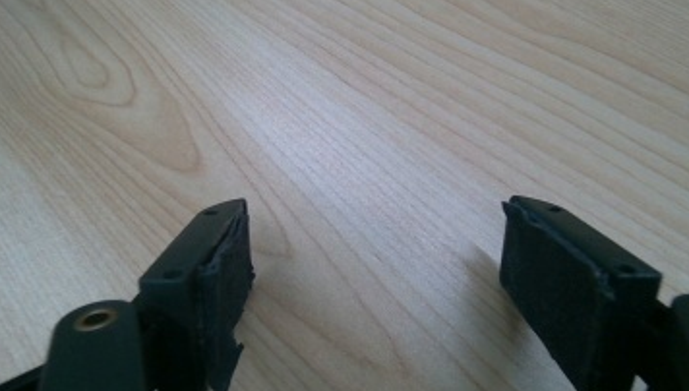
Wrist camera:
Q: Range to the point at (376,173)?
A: 12.4 cm
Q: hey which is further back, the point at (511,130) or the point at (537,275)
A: the point at (511,130)
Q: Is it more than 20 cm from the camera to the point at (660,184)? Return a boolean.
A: false
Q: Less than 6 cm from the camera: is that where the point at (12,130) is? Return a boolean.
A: false
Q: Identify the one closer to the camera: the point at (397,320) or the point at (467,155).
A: the point at (397,320)
